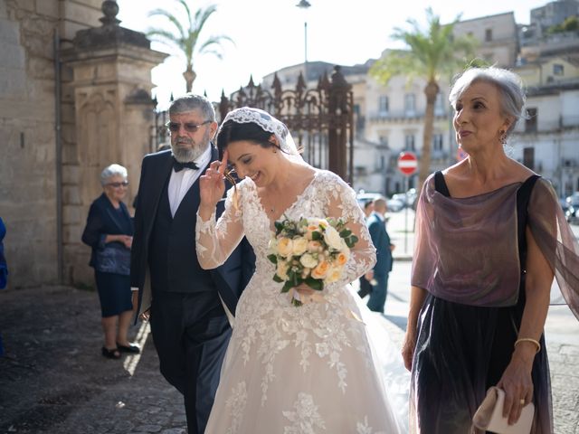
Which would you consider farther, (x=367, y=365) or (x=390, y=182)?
(x=390, y=182)

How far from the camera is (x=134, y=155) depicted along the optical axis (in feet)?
30.9

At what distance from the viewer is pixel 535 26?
2478 inches

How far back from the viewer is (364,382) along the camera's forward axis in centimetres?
304

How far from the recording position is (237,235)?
3602mm

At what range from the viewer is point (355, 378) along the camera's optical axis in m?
3.03

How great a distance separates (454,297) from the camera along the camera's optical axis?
275 centimetres

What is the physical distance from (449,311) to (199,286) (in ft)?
5.67

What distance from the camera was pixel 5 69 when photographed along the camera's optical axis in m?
9.06

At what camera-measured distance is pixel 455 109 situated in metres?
2.89

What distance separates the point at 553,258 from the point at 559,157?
5347cm

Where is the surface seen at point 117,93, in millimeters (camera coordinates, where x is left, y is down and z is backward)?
(2562, -1836, -9227)

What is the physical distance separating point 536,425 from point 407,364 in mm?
750

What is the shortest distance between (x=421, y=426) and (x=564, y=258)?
965 millimetres

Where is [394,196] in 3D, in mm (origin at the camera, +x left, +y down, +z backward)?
(-8613, -1663, -50719)

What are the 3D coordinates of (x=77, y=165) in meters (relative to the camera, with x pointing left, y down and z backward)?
(3.36, -0.82, -9.82)

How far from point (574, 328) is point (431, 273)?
5.79 m

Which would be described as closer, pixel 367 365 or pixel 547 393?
pixel 547 393

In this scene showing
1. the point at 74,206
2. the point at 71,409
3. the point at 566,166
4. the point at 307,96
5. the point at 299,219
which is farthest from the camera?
the point at 566,166

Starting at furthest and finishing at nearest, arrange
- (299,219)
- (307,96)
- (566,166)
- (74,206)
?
1. (566,166)
2. (74,206)
3. (307,96)
4. (299,219)

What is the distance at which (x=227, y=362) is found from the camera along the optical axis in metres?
3.33

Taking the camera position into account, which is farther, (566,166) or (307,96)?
(566,166)

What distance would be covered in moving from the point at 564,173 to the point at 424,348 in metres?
52.6
